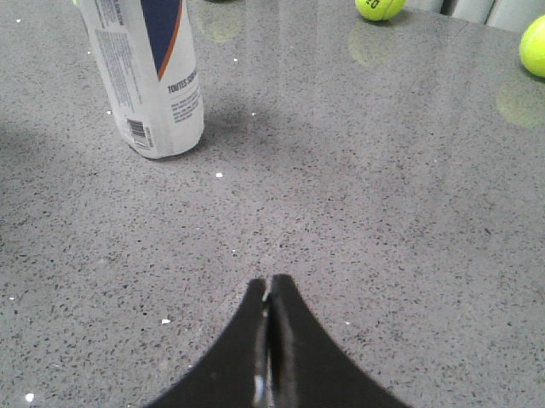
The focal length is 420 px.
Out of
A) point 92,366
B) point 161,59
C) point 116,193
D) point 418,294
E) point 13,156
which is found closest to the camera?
point 92,366

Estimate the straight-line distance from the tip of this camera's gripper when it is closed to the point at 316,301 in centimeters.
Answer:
14.8

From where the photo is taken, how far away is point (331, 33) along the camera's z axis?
20.29 inches

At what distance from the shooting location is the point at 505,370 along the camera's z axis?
22.5cm

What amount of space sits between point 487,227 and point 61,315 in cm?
28.7

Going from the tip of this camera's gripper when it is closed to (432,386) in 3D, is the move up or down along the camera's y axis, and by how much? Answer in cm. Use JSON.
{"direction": "down", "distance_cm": 6.9}

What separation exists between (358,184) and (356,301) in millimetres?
106

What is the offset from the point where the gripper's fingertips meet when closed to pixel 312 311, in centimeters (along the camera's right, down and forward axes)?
(2.2, 3.9, 13.7)

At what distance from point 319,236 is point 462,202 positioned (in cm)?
11.1

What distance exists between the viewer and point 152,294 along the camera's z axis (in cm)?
26.7

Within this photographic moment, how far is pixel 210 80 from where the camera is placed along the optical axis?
18.20 inches

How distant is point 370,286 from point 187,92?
0.197m

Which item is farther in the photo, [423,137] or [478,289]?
[423,137]

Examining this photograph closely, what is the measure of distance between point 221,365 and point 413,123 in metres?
0.351

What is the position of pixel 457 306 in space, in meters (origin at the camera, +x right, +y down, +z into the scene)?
(0.109, 0.067, 0.253)

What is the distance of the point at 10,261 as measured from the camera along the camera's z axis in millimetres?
295

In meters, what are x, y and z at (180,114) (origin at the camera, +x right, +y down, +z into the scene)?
(-0.075, -0.064, 0.331)

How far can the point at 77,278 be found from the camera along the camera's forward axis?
28.0 centimetres

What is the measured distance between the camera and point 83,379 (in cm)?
23.0

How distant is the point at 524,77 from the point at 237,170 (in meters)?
0.307

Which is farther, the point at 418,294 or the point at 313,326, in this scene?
the point at 418,294

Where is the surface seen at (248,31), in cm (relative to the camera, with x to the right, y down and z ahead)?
(-3.6, -21.1, 54.0)

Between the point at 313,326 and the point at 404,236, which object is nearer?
the point at 313,326

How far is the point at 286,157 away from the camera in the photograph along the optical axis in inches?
14.17

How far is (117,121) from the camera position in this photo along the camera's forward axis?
1.124 ft

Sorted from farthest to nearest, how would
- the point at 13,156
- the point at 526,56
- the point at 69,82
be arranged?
1. the point at 69,82
2. the point at 526,56
3. the point at 13,156

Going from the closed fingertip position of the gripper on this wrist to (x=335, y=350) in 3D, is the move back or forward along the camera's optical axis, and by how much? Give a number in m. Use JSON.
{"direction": "back", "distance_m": 0.039}
